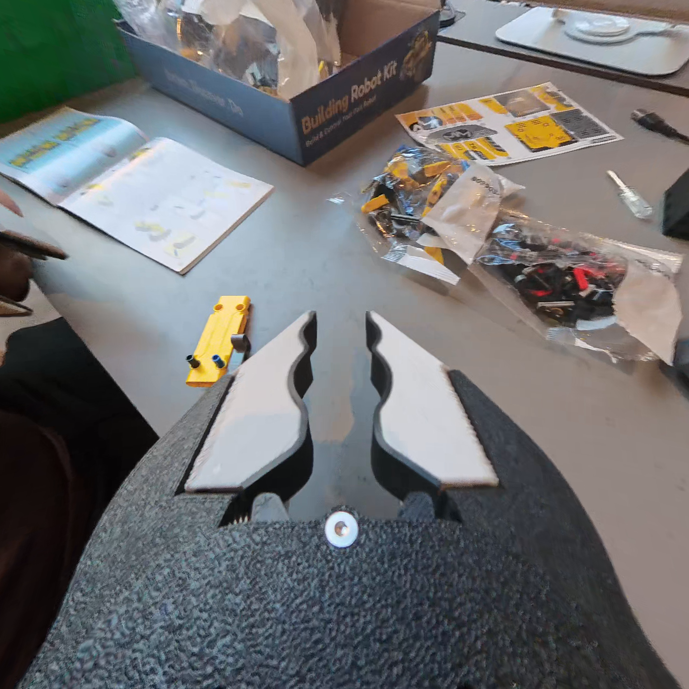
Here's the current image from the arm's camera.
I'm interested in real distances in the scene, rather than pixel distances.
point 462,89 ↔ point 362,47 distance: 16 centimetres
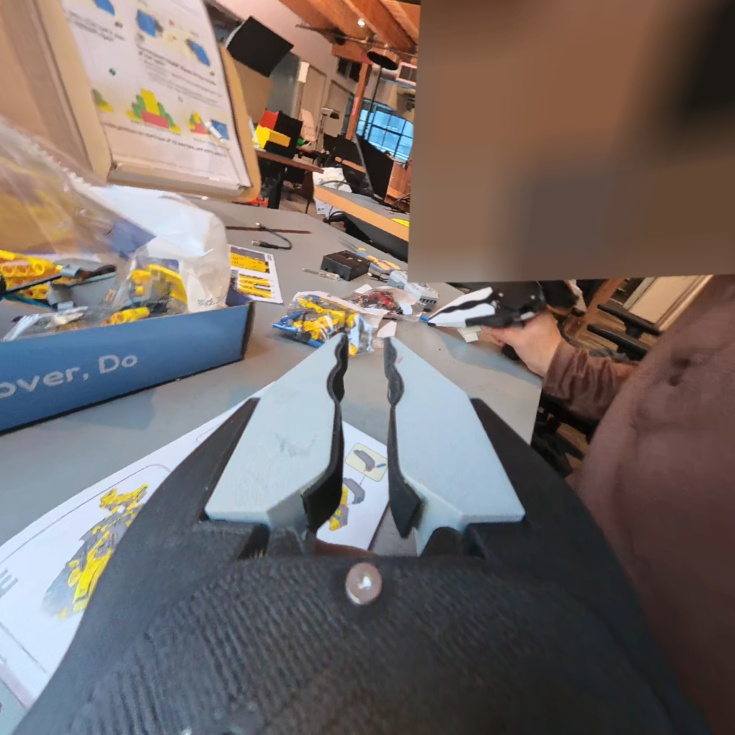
point 666,652 ↔ point 148,371 distance: 34 centimetres
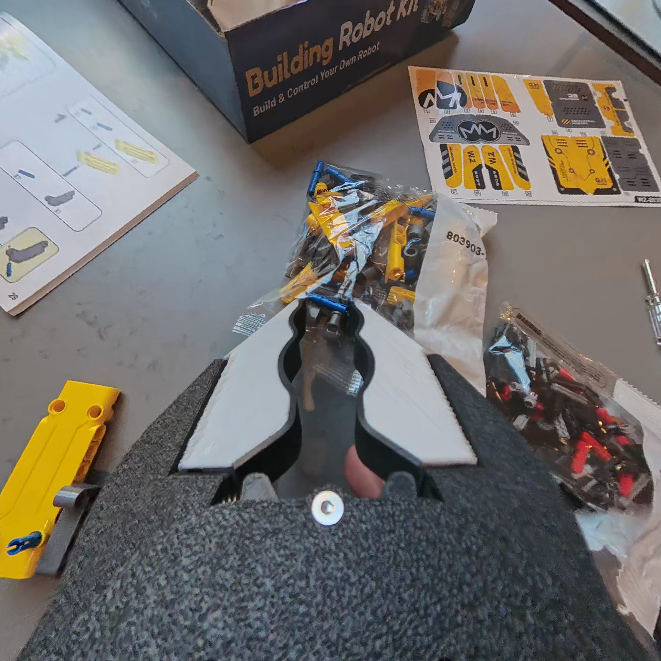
point 600,4 ↔ point 143,333 distance: 49 centimetres
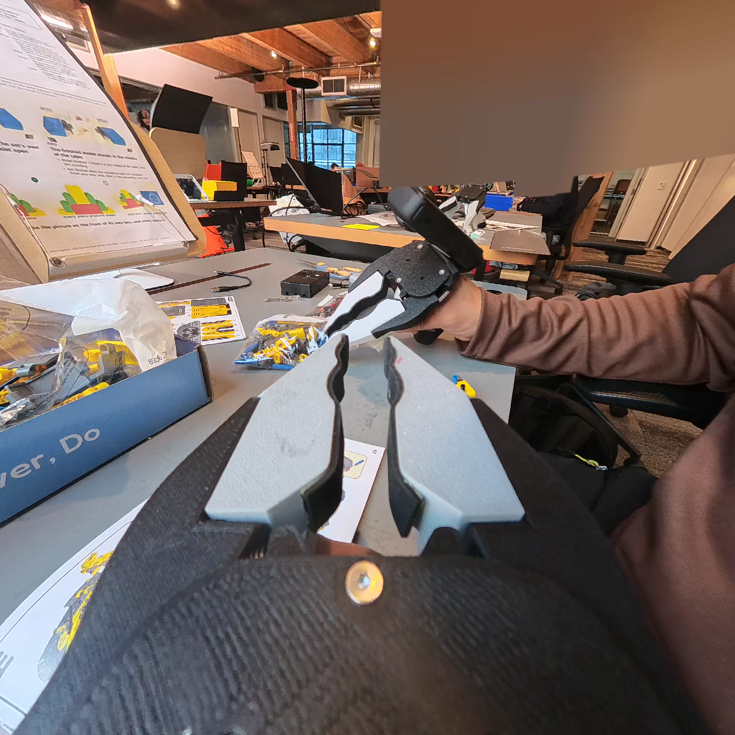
point 149,416 ↔ point 420,468 distance: 24 centimetres
